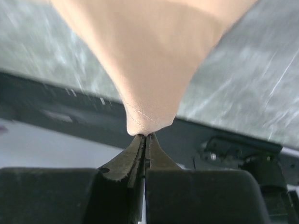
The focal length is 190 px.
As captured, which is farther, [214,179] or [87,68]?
[87,68]

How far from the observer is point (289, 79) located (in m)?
0.240

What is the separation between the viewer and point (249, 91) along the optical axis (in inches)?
10.32

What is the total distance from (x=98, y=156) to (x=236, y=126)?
0.981ft

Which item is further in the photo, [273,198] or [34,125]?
[34,125]

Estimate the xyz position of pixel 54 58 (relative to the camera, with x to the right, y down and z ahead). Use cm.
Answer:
(-14.5, -8.3, 29.2)

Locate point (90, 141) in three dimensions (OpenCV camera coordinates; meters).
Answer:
(-0.125, 0.063, 0.402)

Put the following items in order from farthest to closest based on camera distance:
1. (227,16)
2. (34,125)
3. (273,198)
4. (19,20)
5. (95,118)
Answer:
1. (34,125)
2. (95,118)
3. (19,20)
4. (273,198)
5. (227,16)

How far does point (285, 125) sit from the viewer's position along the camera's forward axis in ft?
0.937

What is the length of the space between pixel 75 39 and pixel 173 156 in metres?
0.270

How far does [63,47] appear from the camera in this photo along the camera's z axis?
27.7 centimetres

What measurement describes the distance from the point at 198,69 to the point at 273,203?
0.198 metres

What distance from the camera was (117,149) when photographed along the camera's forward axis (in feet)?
1.318

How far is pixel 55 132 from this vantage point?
0.403 meters

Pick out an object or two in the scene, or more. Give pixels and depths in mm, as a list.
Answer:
- hem (150, 118): 152 mm

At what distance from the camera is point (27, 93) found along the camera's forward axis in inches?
13.66

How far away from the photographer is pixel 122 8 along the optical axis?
8.66 inches

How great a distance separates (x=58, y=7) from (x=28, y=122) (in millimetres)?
261
